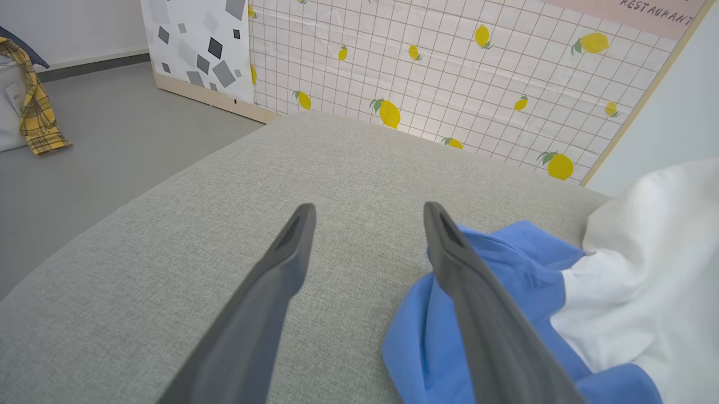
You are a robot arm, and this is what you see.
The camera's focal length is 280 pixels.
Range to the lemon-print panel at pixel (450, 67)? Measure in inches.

The lemon-print panel at pixel (450, 67) sits about 32.5 inches away.

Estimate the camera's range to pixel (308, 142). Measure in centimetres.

38.6 centimetres from the camera.

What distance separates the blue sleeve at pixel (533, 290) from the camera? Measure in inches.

Close to 7.1 inches.

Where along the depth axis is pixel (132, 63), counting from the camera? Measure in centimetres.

Close to 143.1 centimetres.

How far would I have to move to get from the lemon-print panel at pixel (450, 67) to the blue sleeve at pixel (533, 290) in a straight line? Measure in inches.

Looks like 31.4 inches.

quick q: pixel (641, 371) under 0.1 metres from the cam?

No

